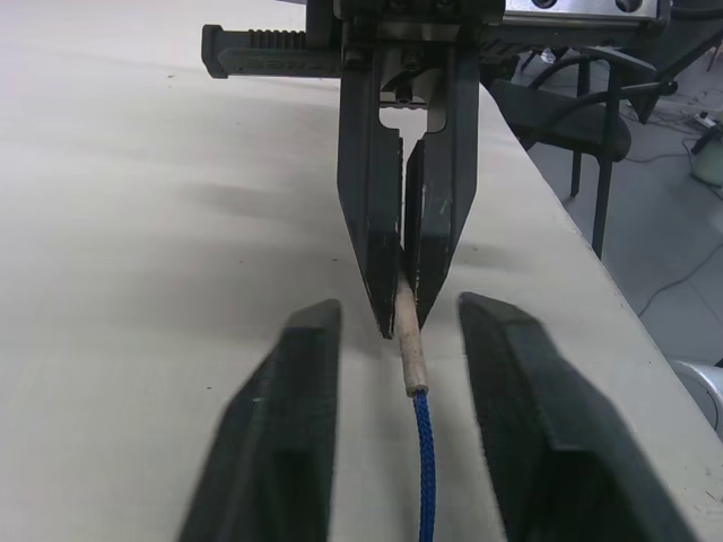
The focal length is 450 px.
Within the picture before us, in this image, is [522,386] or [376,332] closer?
[522,386]

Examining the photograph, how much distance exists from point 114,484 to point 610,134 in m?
1.11

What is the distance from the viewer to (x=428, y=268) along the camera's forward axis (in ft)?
0.34

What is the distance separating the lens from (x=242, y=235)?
142 millimetres

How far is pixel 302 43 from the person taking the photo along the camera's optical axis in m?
0.12

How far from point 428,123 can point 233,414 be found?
91 mm

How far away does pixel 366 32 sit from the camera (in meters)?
0.11

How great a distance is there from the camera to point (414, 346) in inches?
3.72

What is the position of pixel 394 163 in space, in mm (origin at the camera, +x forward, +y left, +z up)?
(106, -8, 25)

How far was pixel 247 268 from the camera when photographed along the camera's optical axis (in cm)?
13.2

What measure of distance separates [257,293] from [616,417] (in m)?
0.09

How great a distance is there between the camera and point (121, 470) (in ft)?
0.29

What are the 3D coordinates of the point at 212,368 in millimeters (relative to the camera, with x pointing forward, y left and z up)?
(106, 36, -24)

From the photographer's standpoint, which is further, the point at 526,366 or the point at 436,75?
the point at 436,75

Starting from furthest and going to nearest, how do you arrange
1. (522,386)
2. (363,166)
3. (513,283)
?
(513,283) → (363,166) → (522,386)

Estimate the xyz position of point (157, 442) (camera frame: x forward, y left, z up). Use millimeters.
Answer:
(92, 42, -36)

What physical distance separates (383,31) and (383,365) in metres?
0.08

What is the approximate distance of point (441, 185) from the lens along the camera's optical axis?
10.6cm

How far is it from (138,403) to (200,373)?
1.4 centimetres

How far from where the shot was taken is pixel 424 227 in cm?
10.3

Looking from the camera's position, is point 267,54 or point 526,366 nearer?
point 526,366

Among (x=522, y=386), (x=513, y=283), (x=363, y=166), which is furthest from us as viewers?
(x=513, y=283)

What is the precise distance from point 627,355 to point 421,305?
0.07m
